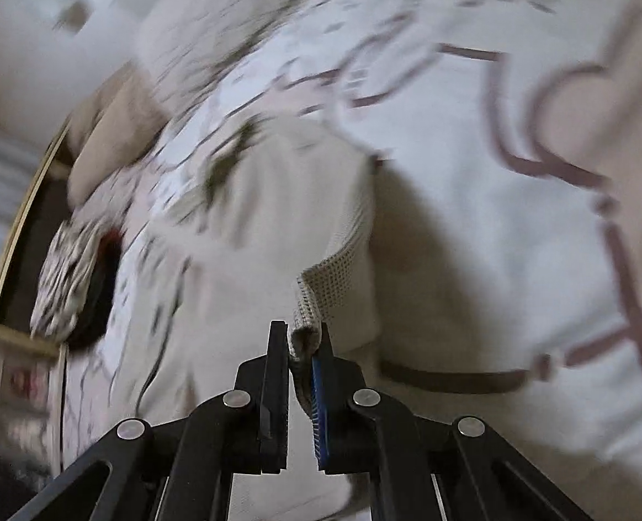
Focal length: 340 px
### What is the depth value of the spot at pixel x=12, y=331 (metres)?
It's roughly 0.707 m from the lens.

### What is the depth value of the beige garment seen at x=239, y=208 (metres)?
It's roughly 0.398 m from the lens.

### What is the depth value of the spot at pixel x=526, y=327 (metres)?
It's roughly 0.158 m from the lens.

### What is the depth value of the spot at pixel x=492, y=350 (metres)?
It's roughly 0.168 m from the lens.

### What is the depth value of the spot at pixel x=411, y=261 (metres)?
It's roughly 0.226 m from the lens.

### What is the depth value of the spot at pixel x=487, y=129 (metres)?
It's roughly 0.213 m from the lens.

